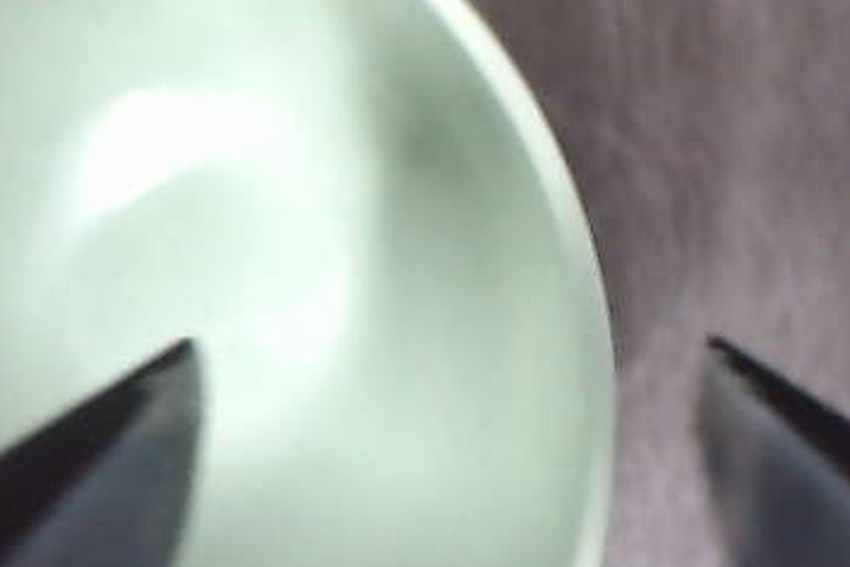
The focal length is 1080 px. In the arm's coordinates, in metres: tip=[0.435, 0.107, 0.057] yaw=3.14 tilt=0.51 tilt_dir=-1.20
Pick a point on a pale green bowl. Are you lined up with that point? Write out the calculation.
Pale green bowl: pixel (54, 90)
Where the gripper would land: (494, 346)
Offset right in the picture ≈ -0.074 m
Offset up in the picture ≈ 0.041 m
Picture right, in the arm's axes = (cos(yaw), sin(yaw)) = (cos(3.14), sin(3.14)) = (-1.000, 0.002)
Picture up, in the arm's axes = (-sin(yaw), cos(yaw)) = (-0.002, -1.000)
Move = offset right × picture right + offset up × picture up = -0.074 × (-1.000, 0.002) + 0.041 × (-0.002, -1.000) = (0.074, -0.041) m
Target = tip + move = (0.435, 0.107) + (0.074, -0.041) = (0.509, 0.066) m
Length of the move = √(0.074² + (-0.041)²) = 0.085 m
Lined up (within 0.02 m)? 0.085 ≥ 0.02, so no
